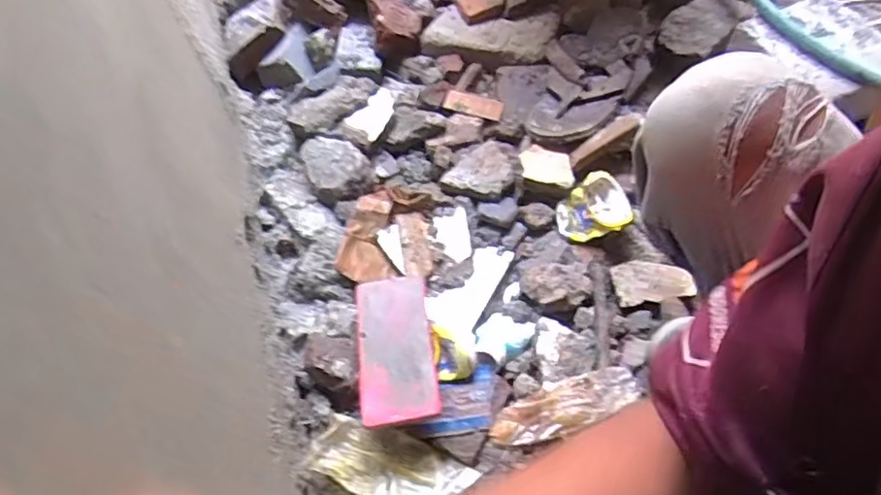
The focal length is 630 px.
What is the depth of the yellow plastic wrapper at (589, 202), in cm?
81.2
